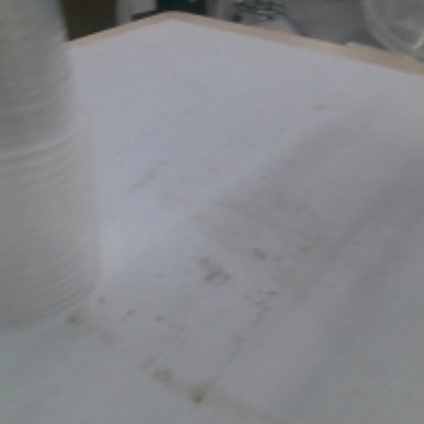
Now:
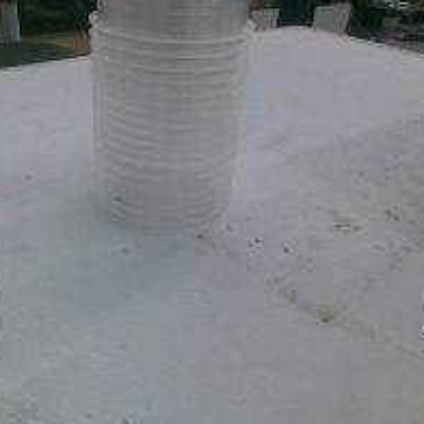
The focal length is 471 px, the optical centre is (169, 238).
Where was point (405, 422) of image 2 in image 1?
out of view
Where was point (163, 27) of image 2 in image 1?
out of view
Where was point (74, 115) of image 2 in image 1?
out of view
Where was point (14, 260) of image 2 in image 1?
out of view
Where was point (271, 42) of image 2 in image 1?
[142, 43]
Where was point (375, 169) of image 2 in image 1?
[244, 198]
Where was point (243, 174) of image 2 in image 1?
[115, 227]
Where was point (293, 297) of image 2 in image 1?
[166, 378]
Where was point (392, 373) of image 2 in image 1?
out of view
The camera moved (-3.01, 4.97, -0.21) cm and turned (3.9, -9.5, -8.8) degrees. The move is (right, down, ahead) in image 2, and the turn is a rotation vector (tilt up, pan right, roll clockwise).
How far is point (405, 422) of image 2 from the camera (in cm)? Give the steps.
Same point in image 1: out of view, so can't triangulate
Estimated depth ≈ 14.9 cm
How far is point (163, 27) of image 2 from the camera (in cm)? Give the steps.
Same point in image 1: out of view, so can't triangulate
Estimated depth ≈ 17.7 cm
